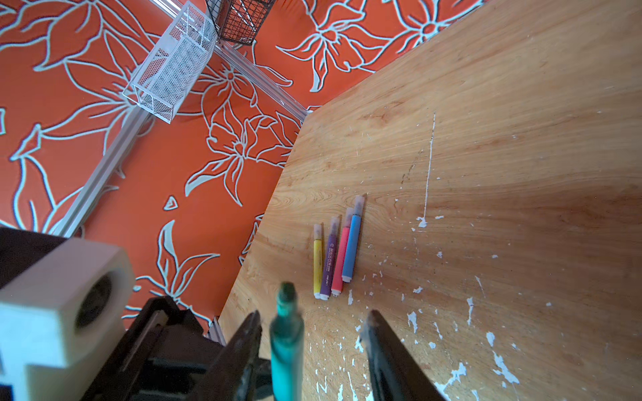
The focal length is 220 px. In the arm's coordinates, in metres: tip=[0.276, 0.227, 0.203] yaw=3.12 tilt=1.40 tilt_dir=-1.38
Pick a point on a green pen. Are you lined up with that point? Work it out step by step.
Green pen: pixel (291, 382)
Going straight down, the gripper lands at: (311, 322)
Gap right in the image ≈ -0.026 m
Gap up in the image ≈ -0.015 m
Image right, in the arm's axes = (cos(yaw), sin(yaw)) = (cos(3.12), sin(3.12)) = (-1.000, 0.022)
Image up, in the arm's axes = (-sin(yaw), cos(yaw)) = (-0.022, -1.000)
Move = gap right × image right + gap up × image up = -0.026 × (-1.000, 0.022) + (-0.015) × (-0.022, -1.000) = (0.026, 0.014) m
Target = tip + move = (0.276, 0.227) + (0.026, 0.014) = (0.302, 0.241) m
Distance to move = √(0.026² + 0.014²) = 0.030 m
Lined up (within 0.02 m)? 0.030 ≥ 0.02, so no
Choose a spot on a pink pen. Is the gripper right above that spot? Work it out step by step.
Pink pen: pixel (337, 281)
Going straight down, the gripper lands at: (311, 322)
Gap right in the image ≈ -0.145 m (as if seen from straight overhead; perspective puts the point's pixel right of the landing spot)
Gap up in the image ≈ 0.129 m
Image right, in the arm's axes = (cos(yaw), sin(yaw)) = (cos(3.12), sin(3.12)) = (-1.000, 0.022)
Image up, in the arm's axes = (-sin(yaw), cos(yaw)) = (-0.022, -1.000)
Move = gap right × image right + gap up × image up = -0.145 × (-1.000, 0.022) + 0.129 × (-0.022, -1.000) = (0.142, -0.132) m
Target = tip + move = (0.276, 0.227) + (0.142, -0.132) = (0.418, 0.095) m
Distance to move = √(0.142² + (-0.132)²) = 0.194 m
Lined up (within 0.02 m)? 0.194 ≥ 0.02, so no
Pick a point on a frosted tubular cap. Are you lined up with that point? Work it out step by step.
Frosted tubular cap: pixel (359, 199)
Going straight down, the gripper lands at: (311, 322)
Gap right in the image ≈ -0.076 m (as if seen from straight overhead; perspective puts the point's pixel right of the landing spot)
Gap up in the image ≈ 0.242 m
Image right, in the arm's axes = (cos(yaw), sin(yaw)) = (cos(3.12), sin(3.12)) = (-1.000, 0.022)
Image up, in the arm's axes = (-sin(yaw), cos(yaw)) = (-0.022, -1.000)
Move = gap right × image right + gap up × image up = -0.076 × (-1.000, 0.022) + 0.242 × (-0.022, -1.000) = (0.071, -0.244) m
Target = tip + move = (0.276, 0.227) + (0.071, -0.244) = (0.347, -0.017) m
Distance to move = √(0.071² + (-0.244)²) = 0.254 m
Lined up (within 0.02 m)? 0.254 ≥ 0.02, so no
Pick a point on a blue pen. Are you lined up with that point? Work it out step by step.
Blue pen: pixel (355, 226)
Going straight down, the gripper lands at: (311, 322)
Gap right in the image ≈ -0.094 m (as if seen from straight overhead; perspective puts the point's pixel right of the landing spot)
Gap up in the image ≈ 0.199 m
Image right, in the arm's axes = (cos(yaw), sin(yaw)) = (cos(3.12), sin(3.12)) = (-1.000, 0.022)
Image up, in the arm's axes = (-sin(yaw), cos(yaw)) = (-0.022, -1.000)
Move = gap right × image right + gap up × image up = -0.094 × (-1.000, 0.022) + 0.199 × (-0.022, -1.000) = (0.090, -0.201) m
Target = tip + move = (0.276, 0.227) + (0.090, -0.201) = (0.366, 0.026) m
Distance to move = √(0.090² + (-0.201)²) = 0.220 m
Lined up (within 0.02 m)? 0.220 ≥ 0.02, so no
